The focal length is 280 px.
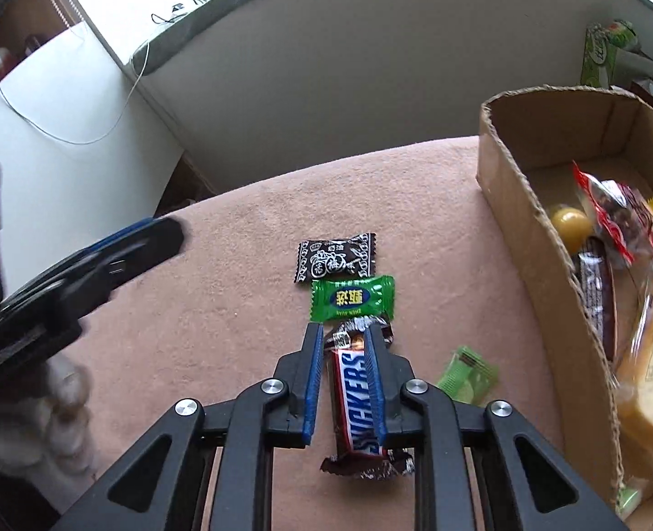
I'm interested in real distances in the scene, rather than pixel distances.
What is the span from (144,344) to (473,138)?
322mm

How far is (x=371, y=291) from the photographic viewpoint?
0.150 meters

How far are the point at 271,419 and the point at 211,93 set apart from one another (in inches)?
27.11

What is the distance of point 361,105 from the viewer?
57.2 cm

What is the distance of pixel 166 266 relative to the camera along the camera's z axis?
0.766ft

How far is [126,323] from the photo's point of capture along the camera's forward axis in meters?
0.223

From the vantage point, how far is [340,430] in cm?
11.1

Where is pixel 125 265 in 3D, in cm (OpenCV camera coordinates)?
(-8.5, 0.1, 9.7)

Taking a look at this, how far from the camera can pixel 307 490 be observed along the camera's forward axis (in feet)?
0.372

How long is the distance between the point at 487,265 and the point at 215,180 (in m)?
0.821

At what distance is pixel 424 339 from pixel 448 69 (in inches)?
24.15

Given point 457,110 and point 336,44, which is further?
point 457,110

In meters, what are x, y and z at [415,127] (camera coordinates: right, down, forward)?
(0.222, -0.346, 0.620)

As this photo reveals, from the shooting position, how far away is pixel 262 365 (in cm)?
15.8

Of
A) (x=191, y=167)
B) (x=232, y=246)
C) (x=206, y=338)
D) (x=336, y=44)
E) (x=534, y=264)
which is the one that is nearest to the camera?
(x=534, y=264)

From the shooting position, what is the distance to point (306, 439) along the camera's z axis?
0.213 feet

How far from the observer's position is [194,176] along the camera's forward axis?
29.49 inches

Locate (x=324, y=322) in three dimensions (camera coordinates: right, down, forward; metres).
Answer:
(-0.001, 0.031, 0.154)

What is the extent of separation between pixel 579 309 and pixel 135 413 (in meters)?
0.288

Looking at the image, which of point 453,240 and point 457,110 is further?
point 457,110

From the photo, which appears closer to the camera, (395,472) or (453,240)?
(395,472)

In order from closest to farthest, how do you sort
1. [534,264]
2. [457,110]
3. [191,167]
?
[534,264], [457,110], [191,167]

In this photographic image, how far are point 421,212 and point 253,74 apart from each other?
1.804 feet
